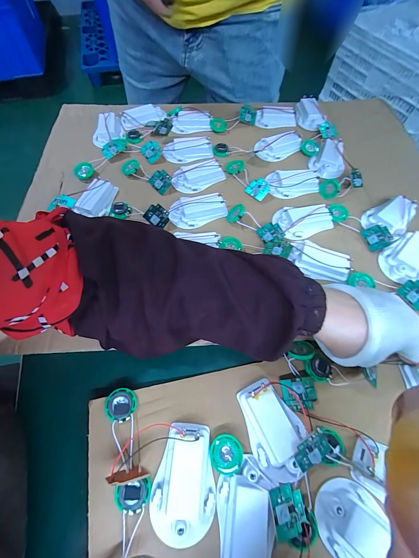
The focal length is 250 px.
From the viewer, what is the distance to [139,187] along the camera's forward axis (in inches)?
14.84

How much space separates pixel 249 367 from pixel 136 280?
15.2 cm

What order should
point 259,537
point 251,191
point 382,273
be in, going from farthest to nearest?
point 251,191, point 382,273, point 259,537

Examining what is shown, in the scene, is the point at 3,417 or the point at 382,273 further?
the point at 382,273

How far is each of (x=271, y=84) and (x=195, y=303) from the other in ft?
1.678

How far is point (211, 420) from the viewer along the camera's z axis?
252mm

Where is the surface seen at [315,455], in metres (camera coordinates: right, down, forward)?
(0.089, 0.148, 0.225)

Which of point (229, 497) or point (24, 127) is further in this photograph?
point (24, 127)

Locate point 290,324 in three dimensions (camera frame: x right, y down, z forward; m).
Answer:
(0.063, 0.035, 0.200)

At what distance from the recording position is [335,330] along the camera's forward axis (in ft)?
0.689

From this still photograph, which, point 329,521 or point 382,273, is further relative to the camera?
point 382,273

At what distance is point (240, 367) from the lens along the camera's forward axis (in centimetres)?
27.4

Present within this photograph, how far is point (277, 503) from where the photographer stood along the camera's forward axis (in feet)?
0.687

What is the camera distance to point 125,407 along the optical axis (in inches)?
9.49

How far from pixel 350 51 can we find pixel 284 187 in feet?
3.286

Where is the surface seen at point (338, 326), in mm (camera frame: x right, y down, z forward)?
(104, 38, 210)

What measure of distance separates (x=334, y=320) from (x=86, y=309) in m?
0.211

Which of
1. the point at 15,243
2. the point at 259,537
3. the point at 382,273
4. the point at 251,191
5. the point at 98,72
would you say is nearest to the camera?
the point at 15,243

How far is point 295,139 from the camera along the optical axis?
0.397 meters

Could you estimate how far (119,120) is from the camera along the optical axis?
42.9 centimetres

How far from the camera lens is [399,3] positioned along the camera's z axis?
859mm

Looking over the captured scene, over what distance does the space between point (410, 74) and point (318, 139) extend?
2.506 feet

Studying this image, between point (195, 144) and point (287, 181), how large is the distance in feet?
0.512
